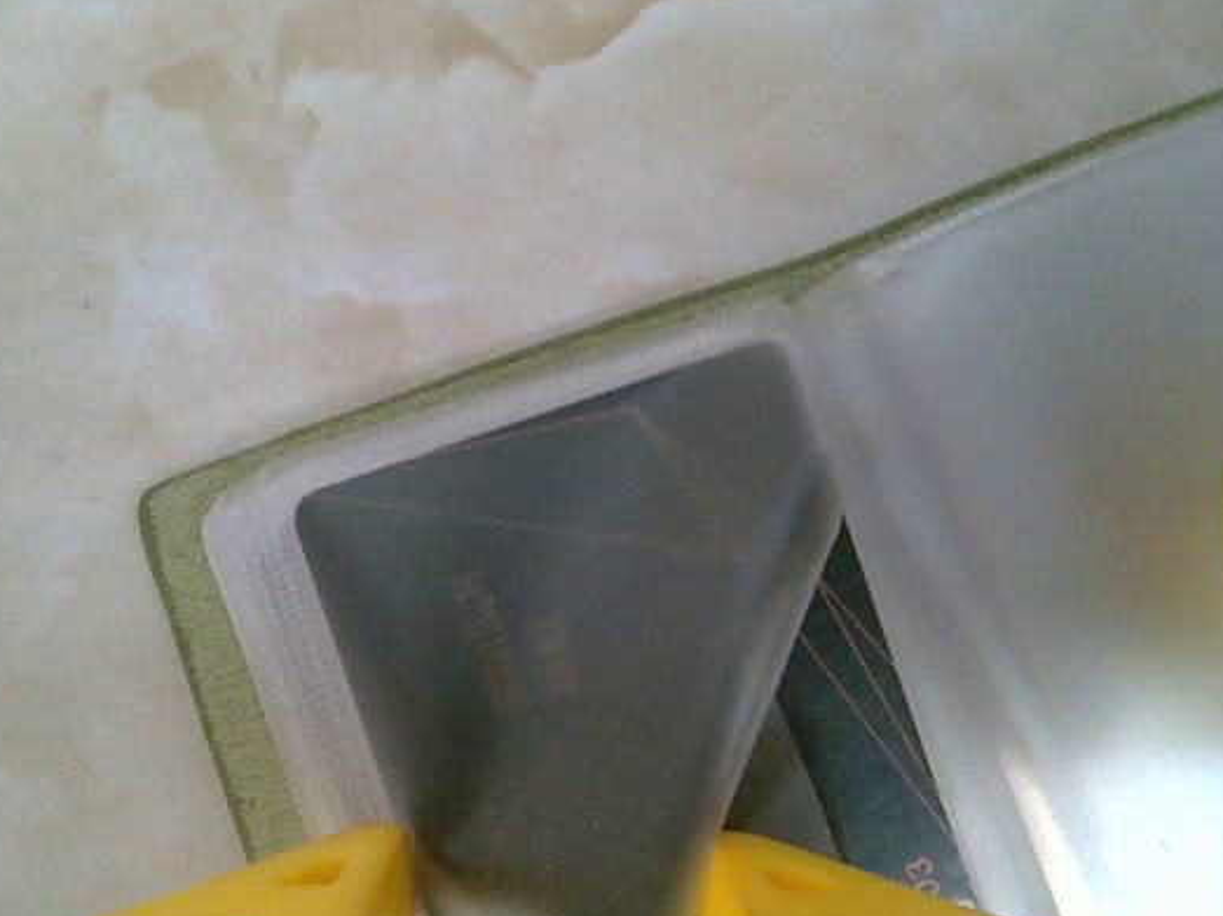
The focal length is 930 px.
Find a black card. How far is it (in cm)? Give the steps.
Position in the image: (858, 757)
Opposite edges: (800, 753), (911, 715)
Size in pixels = √((911 - 800)² + (753 - 715)²) = 117 px
Actual size ≈ 1.3 cm
Distance from the camera = focal length × actual size / size in pixels = 930 × 1.3 / 117 = 10.3 cm
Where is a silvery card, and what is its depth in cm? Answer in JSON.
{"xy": [544, 652], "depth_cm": 10.3}
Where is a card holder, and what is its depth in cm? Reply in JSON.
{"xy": [186, 607], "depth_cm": 10.5}
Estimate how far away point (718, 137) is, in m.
0.112
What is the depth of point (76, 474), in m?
0.106
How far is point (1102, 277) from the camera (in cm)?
10.9
